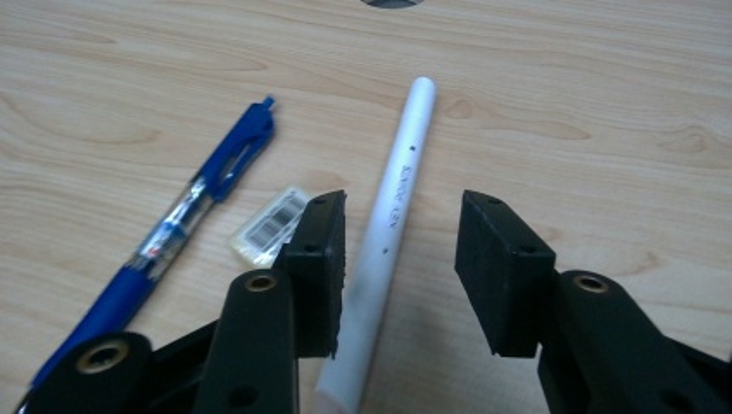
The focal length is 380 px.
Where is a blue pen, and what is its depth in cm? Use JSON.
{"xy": [185, 214], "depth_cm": 13.6}
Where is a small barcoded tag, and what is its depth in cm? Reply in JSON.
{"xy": [268, 221], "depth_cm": 12.8}
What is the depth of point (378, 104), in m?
0.182
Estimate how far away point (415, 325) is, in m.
0.120
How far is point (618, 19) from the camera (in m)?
0.223
